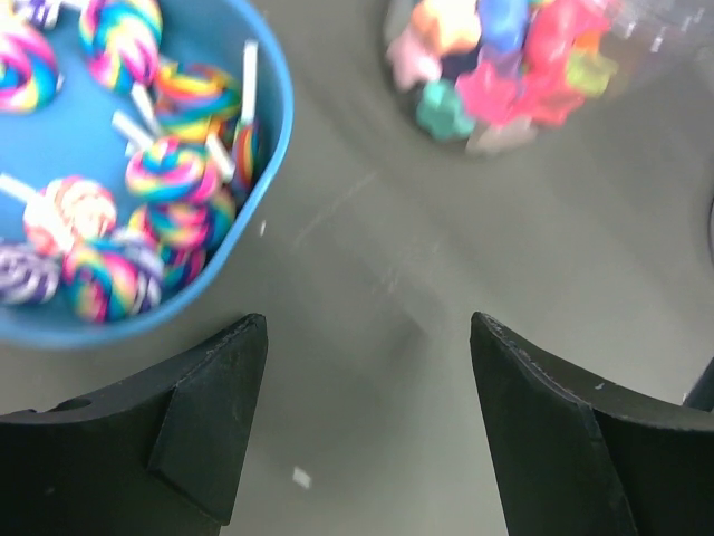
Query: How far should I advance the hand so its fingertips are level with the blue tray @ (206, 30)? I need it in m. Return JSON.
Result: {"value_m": 0.060}
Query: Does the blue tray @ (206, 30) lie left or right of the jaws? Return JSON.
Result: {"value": "left"}
